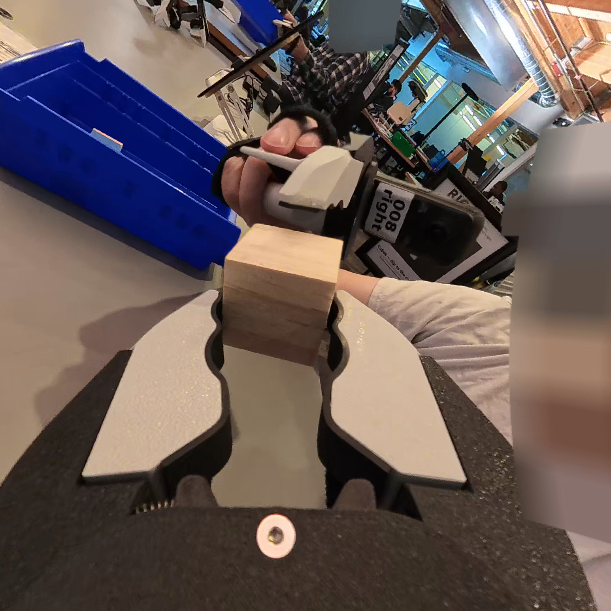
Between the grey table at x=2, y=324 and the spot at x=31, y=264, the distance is 7.6 centimetres.
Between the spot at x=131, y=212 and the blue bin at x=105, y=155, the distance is 7.1 centimetres.
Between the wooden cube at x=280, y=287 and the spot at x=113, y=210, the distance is 38.0 centimetres.
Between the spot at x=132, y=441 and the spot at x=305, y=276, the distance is 6.7 centimetres.
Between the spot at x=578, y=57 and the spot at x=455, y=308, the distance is 692.8 centimetres.
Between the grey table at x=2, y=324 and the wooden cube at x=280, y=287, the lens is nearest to the wooden cube.
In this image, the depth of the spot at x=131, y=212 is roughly 38.8 centimetres.
